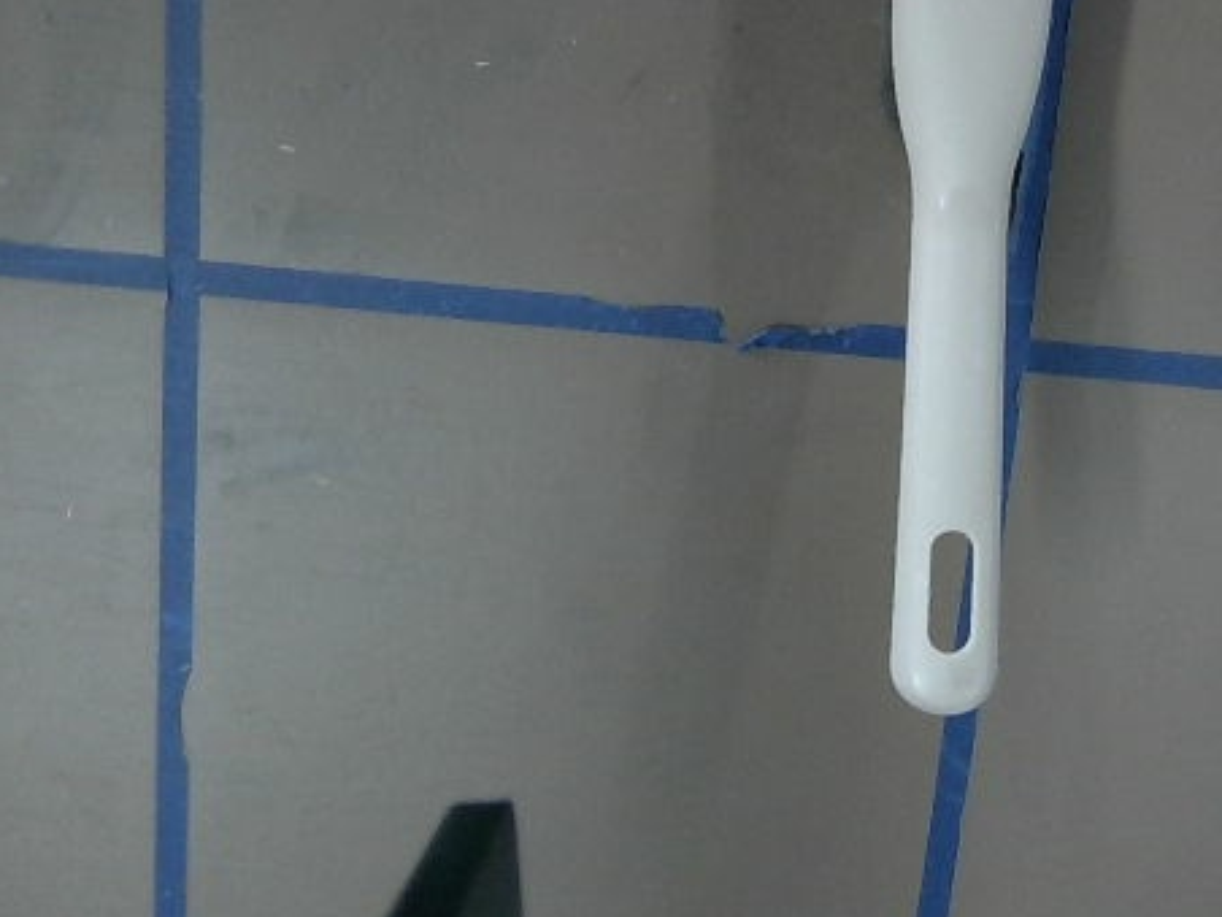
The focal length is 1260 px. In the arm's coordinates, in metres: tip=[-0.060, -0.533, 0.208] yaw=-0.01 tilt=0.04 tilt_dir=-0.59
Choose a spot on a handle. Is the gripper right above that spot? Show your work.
Handle: pixel (950, 426)
Spot straight below the gripper: (823, 478)
Gap right in the picture ≈ 0.027 m
Gap up in the picture ≈ 0.027 m
Picture right, in the arm's axes = (cos(yaw), sin(yaw)) = (cos(-0.01), sin(-0.01)) = (1.000, -0.010)
Picture up, in the arm's axes = (-sin(yaw), cos(yaw)) = (0.010, 1.000)
Move = gap right × picture right + gap up × picture up = 0.027 × (1.000, -0.010) + 0.027 × (0.010, 1.000) = (0.027, 0.027) m
New position = tip + move = (-0.060, -0.533) + (0.027, 0.027) = (-0.033, -0.506) m
Distance to move = √(0.027² + 0.027²) = 0.038 m
Lined up (within 0.02 m)? 0.038 ≥ 0.02, so no
